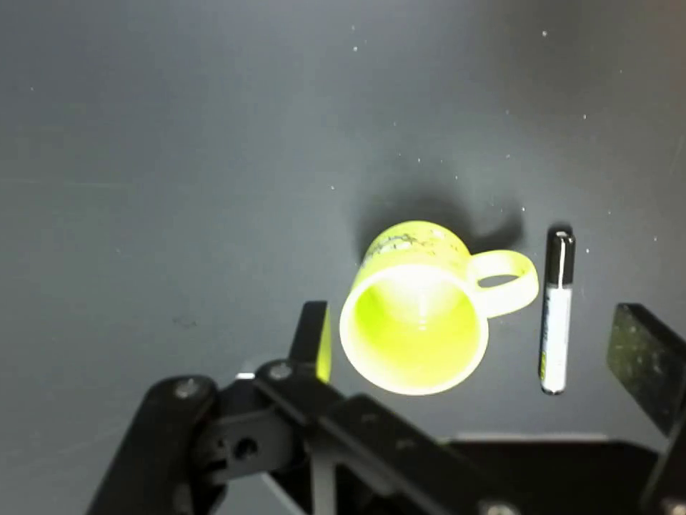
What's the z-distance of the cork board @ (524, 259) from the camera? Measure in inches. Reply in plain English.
No cork board in view, so I can't say.

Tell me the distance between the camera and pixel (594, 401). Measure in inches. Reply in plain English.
By my estimate, pixel (594, 401) is 16.1 inches from the camera.

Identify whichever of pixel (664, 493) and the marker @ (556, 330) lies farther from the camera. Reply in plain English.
Of pixel (664, 493) and the marker @ (556, 330), the camera is farther from the marker @ (556, 330).

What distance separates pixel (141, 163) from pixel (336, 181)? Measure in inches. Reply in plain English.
A string stretched from pixel (141, 163) to pixel (336, 181) would measure 5.8 inches.

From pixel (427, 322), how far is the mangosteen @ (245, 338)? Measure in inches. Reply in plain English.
No mangosteen in view, so I can't say.

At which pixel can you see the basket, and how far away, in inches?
No basket in view, so I can't say.

